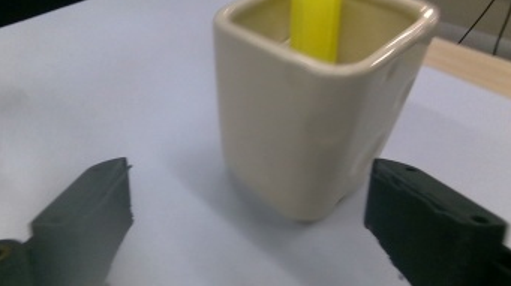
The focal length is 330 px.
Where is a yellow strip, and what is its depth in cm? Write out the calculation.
Location: (315, 17)
Edge pixels: (289, 21), (339, 23)
Apparent size = √((339 − 289)² + (23 − 21)²) = 50 px
Actual size ≈ 2.6 cm
Distance from the camera = focal length × actual size / apparent size = 330 × 2.6 / 50 = 17.2 cm
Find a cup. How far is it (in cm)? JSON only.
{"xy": [312, 104], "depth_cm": 12.6}
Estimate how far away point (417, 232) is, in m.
0.074
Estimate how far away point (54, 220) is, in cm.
6.6
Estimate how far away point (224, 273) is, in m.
0.177
